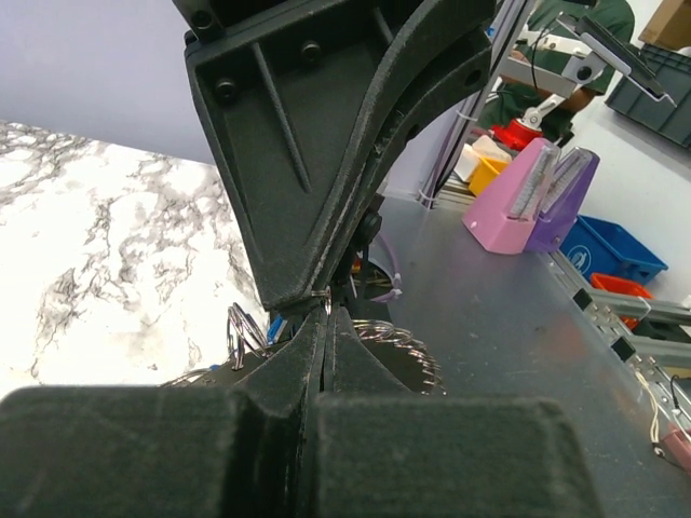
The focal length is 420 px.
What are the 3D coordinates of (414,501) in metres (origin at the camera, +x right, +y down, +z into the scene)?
(0.005, 0.016, 0.029)

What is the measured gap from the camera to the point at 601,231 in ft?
7.16

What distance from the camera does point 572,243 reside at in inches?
83.91

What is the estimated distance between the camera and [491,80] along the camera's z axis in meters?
0.71

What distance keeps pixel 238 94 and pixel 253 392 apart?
0.10 m

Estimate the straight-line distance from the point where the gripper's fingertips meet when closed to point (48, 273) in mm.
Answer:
402

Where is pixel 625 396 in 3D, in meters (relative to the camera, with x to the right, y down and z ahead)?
(0.379, 0.181, 0.571)

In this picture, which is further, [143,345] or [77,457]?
[143,345]

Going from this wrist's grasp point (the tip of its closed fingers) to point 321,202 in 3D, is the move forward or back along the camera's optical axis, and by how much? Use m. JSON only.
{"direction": "back", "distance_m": 0.023}

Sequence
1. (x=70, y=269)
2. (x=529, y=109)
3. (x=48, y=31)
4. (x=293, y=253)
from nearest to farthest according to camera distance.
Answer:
(x=293, y=253)
(x=70, y=269)
(x=48, y=31)
(x=529, y=109)

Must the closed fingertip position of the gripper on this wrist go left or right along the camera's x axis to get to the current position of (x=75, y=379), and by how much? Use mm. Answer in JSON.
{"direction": "left", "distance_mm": 221}

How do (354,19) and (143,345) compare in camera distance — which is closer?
(354,19)

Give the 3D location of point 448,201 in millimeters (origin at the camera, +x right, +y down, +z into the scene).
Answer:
(212, -133, 893)

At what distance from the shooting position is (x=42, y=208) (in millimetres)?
489

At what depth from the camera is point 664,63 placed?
2.10 meters

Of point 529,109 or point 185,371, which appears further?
point 529,109

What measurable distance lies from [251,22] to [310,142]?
0.138 feet

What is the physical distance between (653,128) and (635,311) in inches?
72.88

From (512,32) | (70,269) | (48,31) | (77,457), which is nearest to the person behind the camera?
(77,457)

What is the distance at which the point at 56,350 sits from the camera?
362mm

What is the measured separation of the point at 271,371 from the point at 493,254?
74.0 cm

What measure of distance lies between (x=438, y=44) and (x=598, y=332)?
0.69 metres

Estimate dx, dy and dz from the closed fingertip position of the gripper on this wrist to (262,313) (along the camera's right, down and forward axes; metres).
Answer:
(-0.090, 0.037, 0.327)

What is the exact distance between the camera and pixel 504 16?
0.66 metres

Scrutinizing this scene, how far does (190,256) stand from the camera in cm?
51.0

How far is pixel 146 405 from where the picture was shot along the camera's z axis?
33 millimetres

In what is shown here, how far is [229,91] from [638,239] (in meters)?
2.53
